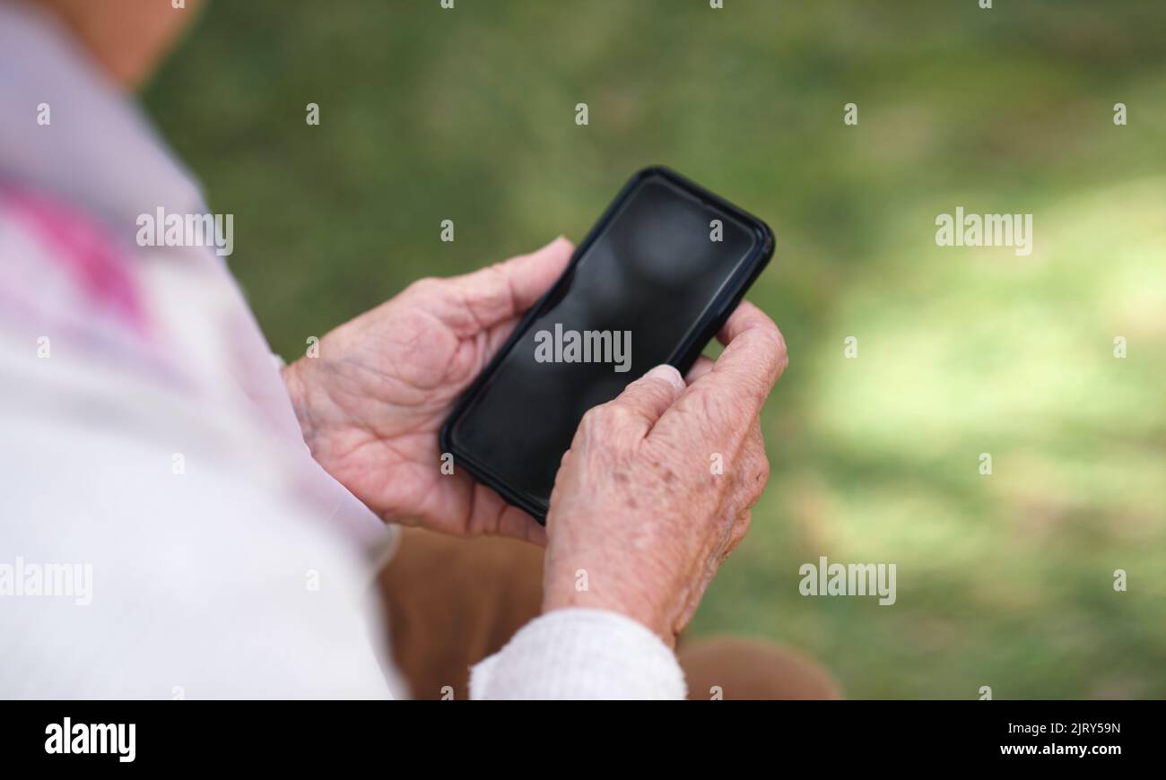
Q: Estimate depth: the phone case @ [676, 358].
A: Around 46.6 centimetres.
